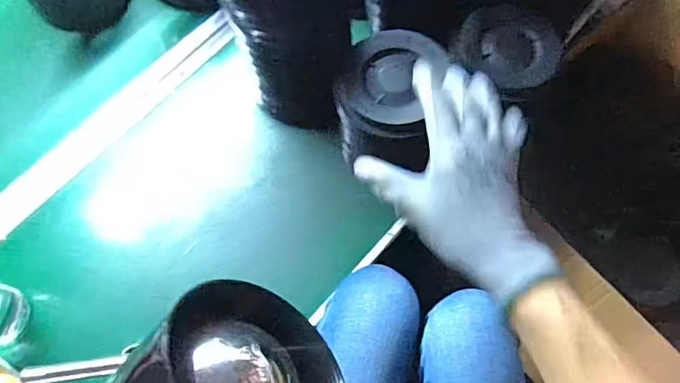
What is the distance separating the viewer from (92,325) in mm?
573

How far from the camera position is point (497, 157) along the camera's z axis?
40.0 cm

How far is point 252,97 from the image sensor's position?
0.769 meters

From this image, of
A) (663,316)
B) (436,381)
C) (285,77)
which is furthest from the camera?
(663,316)

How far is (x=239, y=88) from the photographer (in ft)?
2.491

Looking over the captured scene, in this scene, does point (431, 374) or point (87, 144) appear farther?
point (87, 144)

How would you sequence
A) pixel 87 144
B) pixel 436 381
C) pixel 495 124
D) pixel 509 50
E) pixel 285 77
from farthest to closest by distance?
pixel 87 144 → pixel 285 77 → pixel 509 50 → pixel 436 381 → pixel 495 124

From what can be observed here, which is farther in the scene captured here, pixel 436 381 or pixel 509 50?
pixel 509 50

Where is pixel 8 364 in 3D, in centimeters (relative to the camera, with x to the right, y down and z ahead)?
(-34.1, 17.9, 55.2)

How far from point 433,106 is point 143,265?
0.380 m

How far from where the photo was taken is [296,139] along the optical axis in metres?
0.650

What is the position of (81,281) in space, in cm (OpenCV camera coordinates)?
(-28.1, 10.0, 58.4)

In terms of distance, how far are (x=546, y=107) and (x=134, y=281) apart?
0.689m

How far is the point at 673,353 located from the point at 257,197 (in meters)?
0.536

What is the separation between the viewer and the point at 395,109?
510 millimetres

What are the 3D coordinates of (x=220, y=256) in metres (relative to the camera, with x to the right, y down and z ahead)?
(-0.137, 0.076, 0.611)

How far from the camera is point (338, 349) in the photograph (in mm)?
485

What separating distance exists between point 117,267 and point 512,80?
0.473 metres

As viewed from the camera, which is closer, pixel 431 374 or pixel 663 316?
pixel 431 374

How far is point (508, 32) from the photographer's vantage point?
0.559 metres

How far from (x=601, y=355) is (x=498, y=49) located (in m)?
0.348

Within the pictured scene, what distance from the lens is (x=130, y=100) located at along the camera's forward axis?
0.711m

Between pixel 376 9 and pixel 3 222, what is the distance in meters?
0.509
